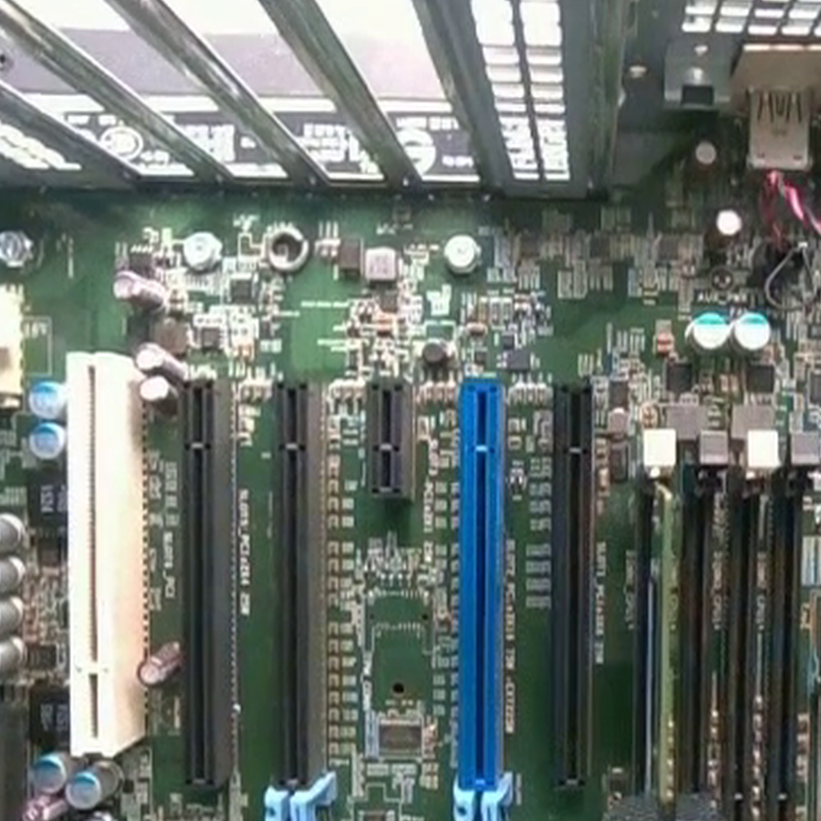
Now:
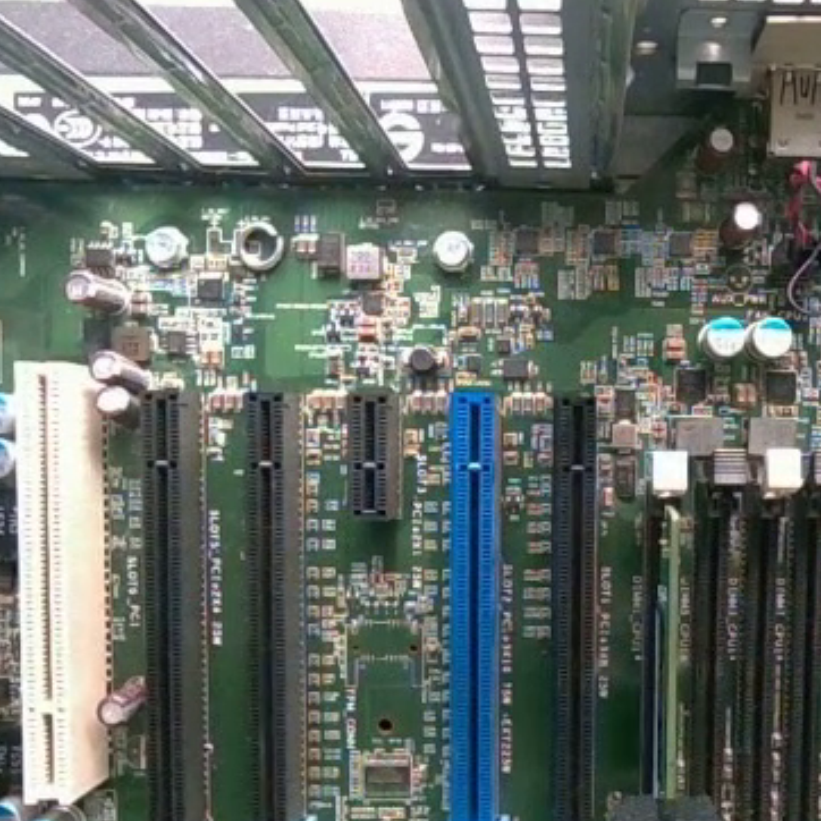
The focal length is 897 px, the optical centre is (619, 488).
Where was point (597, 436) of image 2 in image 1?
[593, 422]
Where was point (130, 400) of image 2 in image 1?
[169, 389]
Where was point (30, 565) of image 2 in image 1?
[79, 539]
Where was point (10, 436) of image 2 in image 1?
[61, 421]
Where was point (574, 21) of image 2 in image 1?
[573, 51]
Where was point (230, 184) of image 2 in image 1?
[259, 194]
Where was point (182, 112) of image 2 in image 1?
[217, 129]
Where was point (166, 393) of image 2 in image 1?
[202, 382]
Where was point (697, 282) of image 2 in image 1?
[684, 282]
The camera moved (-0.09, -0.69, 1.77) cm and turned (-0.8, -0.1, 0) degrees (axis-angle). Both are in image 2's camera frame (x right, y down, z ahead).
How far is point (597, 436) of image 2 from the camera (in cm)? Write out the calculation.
Same point in image 1: (593, 422)
Lens distortion: small
Without the rotation = (593, 422) rotated by (0.8, 0.1, 0) degrees = (595, 409)
Shift in y = 409 - 436 = -27 px
Pixels from centre = 409 - 488 = -79 px
Depth = (focal length * move down - pixels from centre * move ahead) / shift = (897 * (-0.69) - (-79) * 1.77) / (-27) = (-618.93 - (-139.83)) / (-27) = -479.1 / (-27) = 17.7 cm
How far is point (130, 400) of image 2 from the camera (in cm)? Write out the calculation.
Same point in image 1: (169, 389)
Lens distortion: small
Without the rotation = (169, 389) rotated by (0.8, 0.1, 0) degrees = (170, 376)
Shift in x = 170 - 130 = 40 px
Pixels from centre = 170 - 619 = -449 px
Depth = (focal length * move right - pixels from centre * move ahead) / shift = (897 * (-0.09) - (-449) * 1.77) / 40 = (-80.73 - (-794.73)) / 40 = 714 / 40 = 17.9 cm
